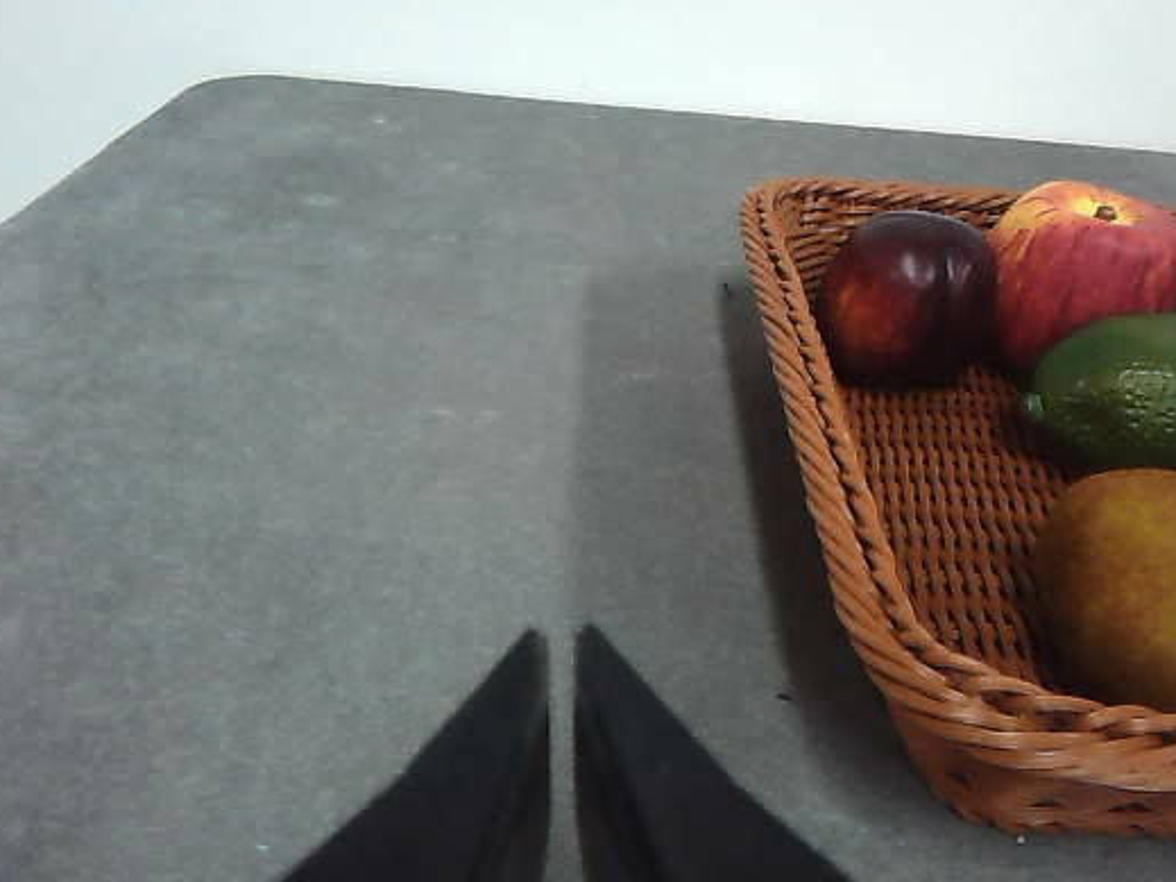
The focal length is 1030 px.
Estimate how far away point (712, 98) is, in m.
0.70
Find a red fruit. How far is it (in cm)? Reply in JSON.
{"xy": [1091, 268], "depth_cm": 35.2}
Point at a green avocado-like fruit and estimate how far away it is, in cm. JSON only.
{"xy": [1156, 388], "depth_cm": 31.5}
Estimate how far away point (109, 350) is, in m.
0.38
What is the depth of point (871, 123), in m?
0.70
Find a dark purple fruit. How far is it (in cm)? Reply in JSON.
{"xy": [909, 295], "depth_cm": 35.4}
